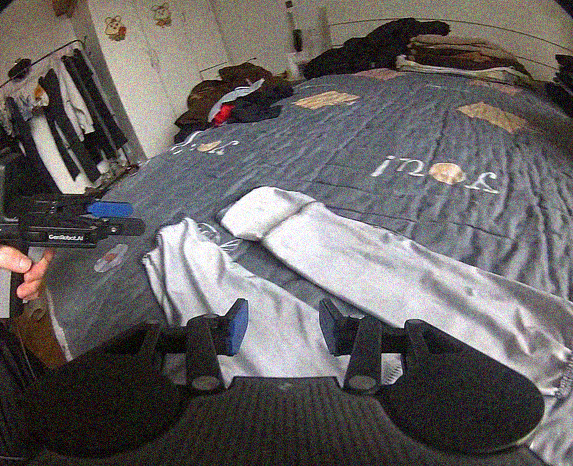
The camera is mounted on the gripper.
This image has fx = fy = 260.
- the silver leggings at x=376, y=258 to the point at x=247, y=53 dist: 249.2 centimeters
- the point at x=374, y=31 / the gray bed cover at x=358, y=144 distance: 109.0 centimeters
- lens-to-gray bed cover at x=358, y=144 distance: 47.1 centimeters
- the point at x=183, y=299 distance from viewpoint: 28.1 centimeters
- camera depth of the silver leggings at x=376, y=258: 25.0 centimeters
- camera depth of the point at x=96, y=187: 178.1 centimeters
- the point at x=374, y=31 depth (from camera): 99.5 centimeters
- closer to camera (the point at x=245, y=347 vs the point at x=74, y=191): the point at x=245, y=347
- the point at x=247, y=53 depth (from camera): 198.6 centimeters
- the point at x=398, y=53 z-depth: 98.1 centimeters
